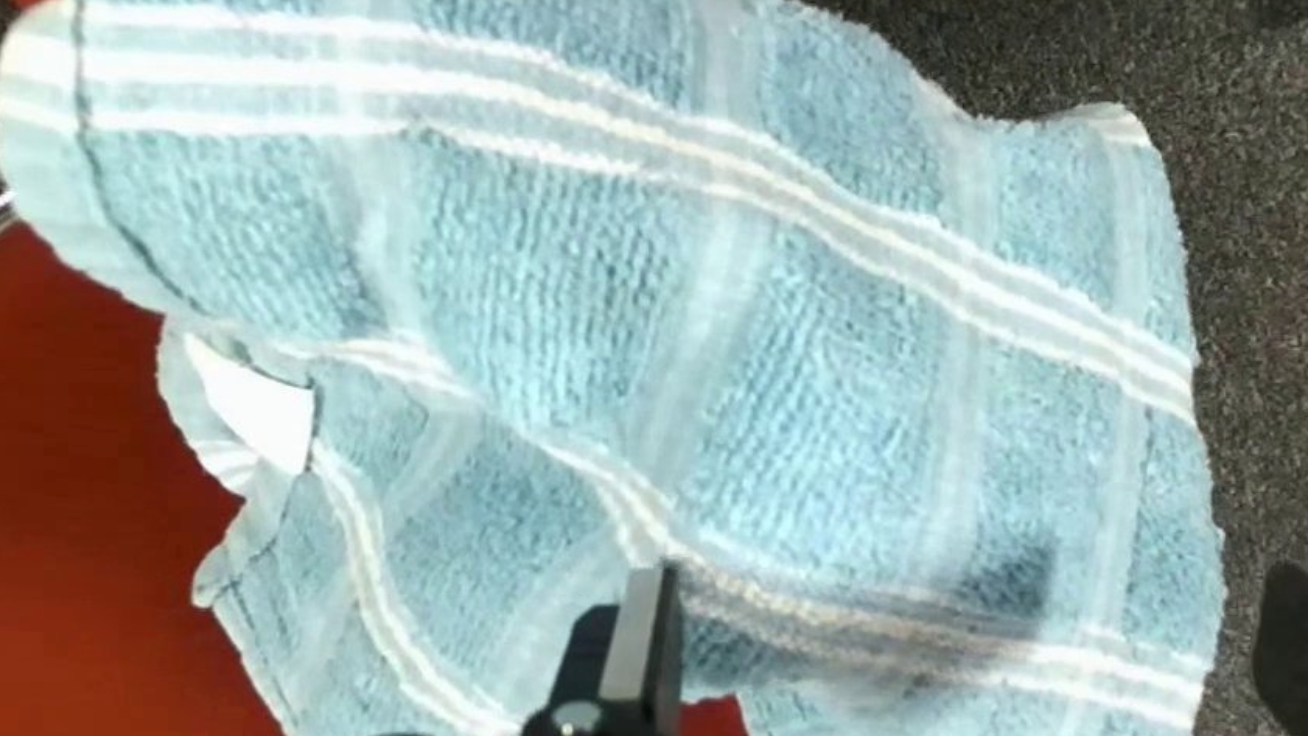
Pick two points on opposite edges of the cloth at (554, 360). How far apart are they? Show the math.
Actual size ≈ 19.4 cm
Edge pixels: (127, 299), (1206, 453)
Apparent size = √((1206 − 127)² + (453 − 299)²) = 1090 px
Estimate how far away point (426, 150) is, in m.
0.135
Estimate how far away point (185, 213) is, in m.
0.138
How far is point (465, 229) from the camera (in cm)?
14.1
